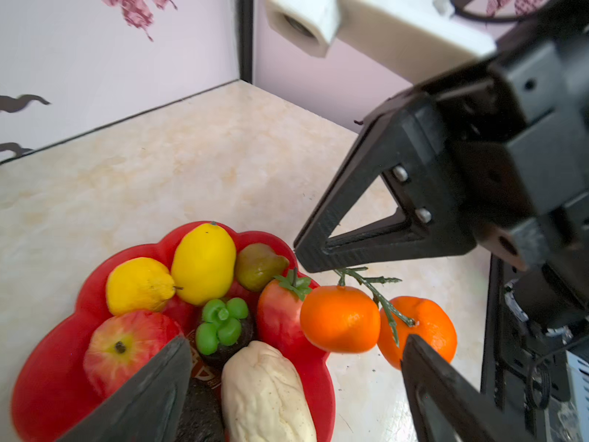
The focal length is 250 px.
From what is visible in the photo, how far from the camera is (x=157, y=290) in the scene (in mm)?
236

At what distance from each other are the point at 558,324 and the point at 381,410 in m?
0.248

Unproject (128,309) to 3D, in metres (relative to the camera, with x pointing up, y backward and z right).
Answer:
(-0.076, -0.227, -0.152)

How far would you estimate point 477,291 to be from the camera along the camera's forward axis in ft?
1.205

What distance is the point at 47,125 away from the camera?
43.7cm

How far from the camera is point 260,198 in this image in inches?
16.50

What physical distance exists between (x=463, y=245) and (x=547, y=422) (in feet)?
0.999

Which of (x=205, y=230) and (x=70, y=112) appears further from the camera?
(x=70, y=112)

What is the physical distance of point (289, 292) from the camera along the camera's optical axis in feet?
0.800

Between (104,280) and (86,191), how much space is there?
204mm

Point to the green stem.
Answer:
(384,302)

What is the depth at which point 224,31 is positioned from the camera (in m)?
0.661

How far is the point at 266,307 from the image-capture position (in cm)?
24.0

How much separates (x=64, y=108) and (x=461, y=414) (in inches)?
25.68

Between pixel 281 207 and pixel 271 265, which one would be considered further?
pixel 281 207

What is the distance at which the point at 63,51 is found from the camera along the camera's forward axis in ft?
1.358

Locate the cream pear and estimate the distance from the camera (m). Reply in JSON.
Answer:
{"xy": [265, 386], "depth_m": 0.189}

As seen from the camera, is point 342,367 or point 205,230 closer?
point 205,230

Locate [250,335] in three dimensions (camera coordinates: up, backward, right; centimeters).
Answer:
(-10.1, -23.8, -4.2)
